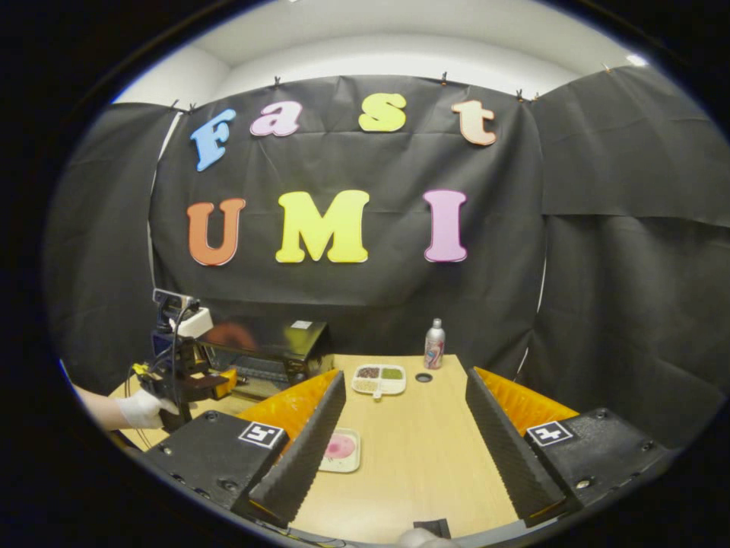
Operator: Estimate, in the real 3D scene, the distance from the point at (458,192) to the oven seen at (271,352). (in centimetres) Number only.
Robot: 84.0
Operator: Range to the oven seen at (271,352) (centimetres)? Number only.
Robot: 51.6
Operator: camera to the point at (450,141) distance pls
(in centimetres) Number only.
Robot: 80.1
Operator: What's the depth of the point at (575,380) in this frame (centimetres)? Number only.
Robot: 51.3
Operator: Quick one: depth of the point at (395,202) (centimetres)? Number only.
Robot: 84.8
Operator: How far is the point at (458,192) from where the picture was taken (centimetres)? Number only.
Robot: 80.3
